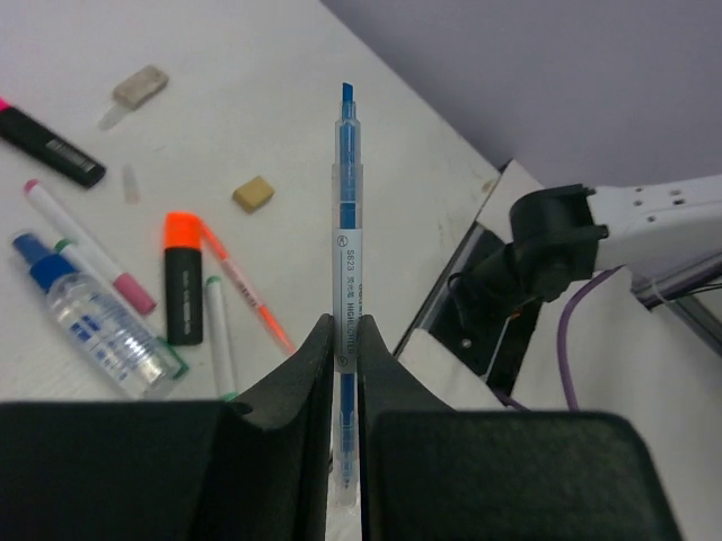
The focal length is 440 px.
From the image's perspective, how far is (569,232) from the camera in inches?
14.50

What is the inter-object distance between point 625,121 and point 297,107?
0.439 meters

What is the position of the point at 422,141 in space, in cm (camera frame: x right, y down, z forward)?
(7.4, -18.0, 59.7)

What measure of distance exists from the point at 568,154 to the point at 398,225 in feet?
1.080

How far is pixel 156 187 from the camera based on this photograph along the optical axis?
35.9 centimetres

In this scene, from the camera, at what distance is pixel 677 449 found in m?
0.548

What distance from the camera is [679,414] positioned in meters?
0.591

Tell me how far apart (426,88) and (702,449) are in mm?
638

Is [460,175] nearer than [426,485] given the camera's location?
No

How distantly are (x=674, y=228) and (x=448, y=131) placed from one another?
1.214 ft

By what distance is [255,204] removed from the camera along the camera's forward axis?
38.9cm

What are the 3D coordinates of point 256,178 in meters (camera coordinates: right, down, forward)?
(-0.102, -0.087, 0.402)

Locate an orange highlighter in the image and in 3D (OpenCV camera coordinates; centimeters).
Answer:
(183, 282), at (-13.4, 0.6, 31.8)

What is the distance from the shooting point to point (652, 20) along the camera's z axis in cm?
51.8

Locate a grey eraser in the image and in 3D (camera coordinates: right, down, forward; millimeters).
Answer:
(139, 87), at (-203, -166, 387)

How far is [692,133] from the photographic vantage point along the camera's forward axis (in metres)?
0.564

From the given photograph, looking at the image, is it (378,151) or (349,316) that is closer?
(349,316)

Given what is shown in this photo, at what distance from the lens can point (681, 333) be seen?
0.710 metres

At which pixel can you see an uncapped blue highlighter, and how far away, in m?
[349,214], 0.142 m

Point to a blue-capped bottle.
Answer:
(95, 321)

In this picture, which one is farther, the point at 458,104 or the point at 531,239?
the point at 458,104
